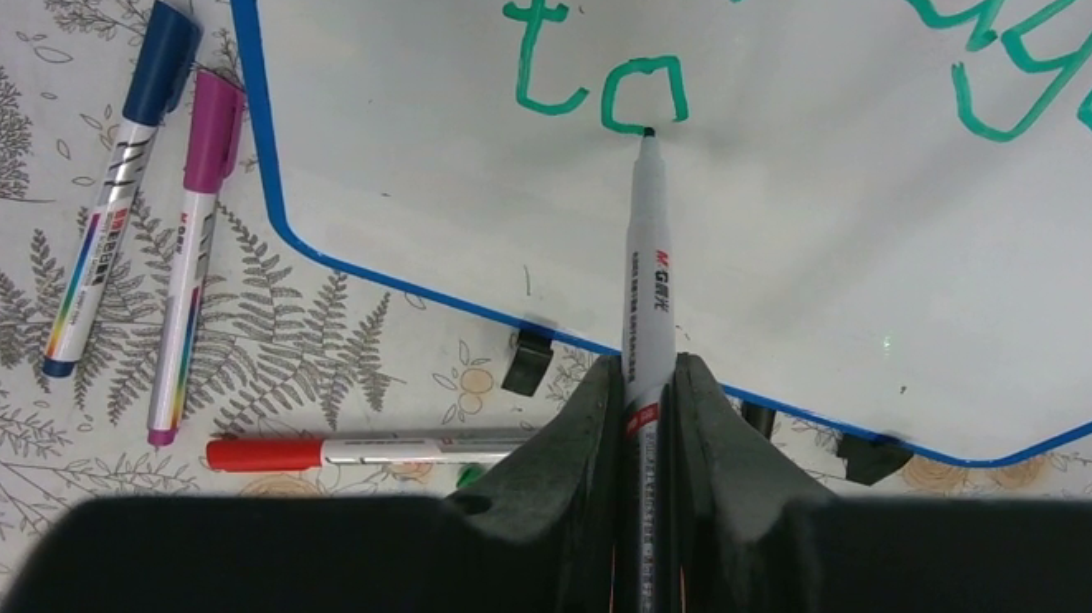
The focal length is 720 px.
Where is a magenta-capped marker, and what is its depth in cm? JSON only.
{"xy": [220, 101], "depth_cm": 24.8}
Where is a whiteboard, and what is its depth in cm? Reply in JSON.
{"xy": [1008, 197], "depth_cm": 17.5}
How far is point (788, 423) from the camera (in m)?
0.315
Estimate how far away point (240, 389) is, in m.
0.278
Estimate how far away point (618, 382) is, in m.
0.126
